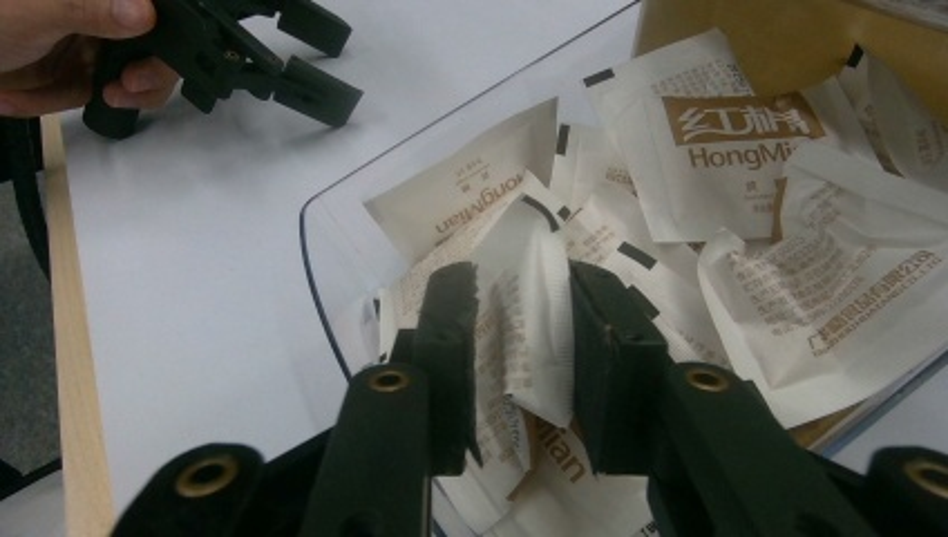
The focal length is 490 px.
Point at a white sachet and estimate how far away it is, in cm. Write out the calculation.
Pixel: (828, 303)
Edge pixels: (787, 193), (897, 378)
Size in the image = √((897 − 787)² + (378 − 193)²) = 215 px
True size ≈ 4.3 cm
Depth = focal length × true size / size in the image = 490 × 4.3 / 215 = 9.8 cm
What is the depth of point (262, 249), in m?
0.208
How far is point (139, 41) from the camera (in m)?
0.219
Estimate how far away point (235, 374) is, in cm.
17.2
